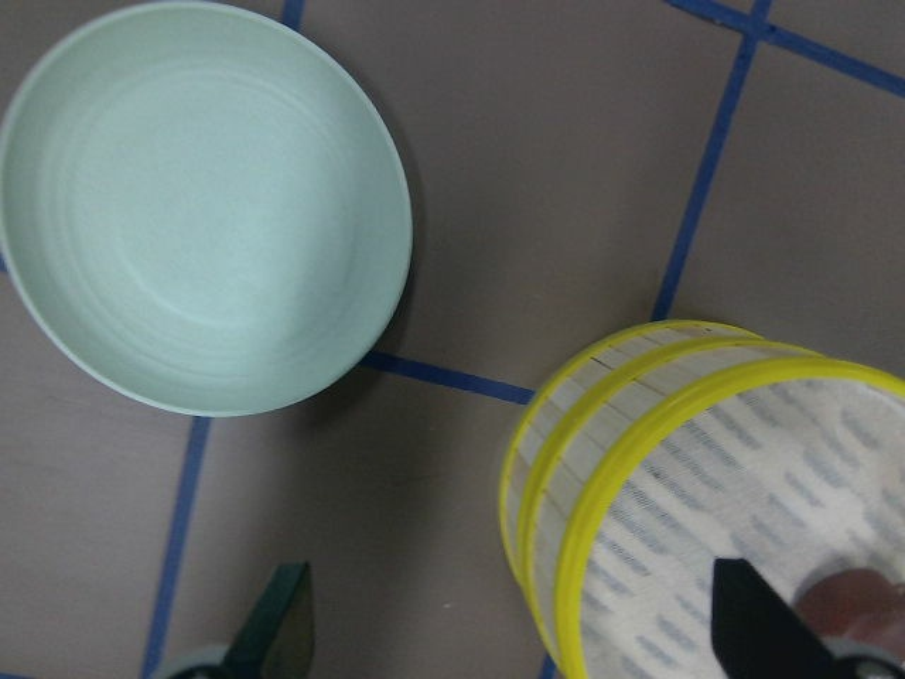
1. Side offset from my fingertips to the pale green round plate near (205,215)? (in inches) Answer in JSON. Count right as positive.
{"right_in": -5.8}
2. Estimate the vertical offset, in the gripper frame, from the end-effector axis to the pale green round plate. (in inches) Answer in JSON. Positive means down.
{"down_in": -4.0}
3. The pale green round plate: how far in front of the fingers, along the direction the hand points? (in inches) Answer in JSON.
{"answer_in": 7.9}
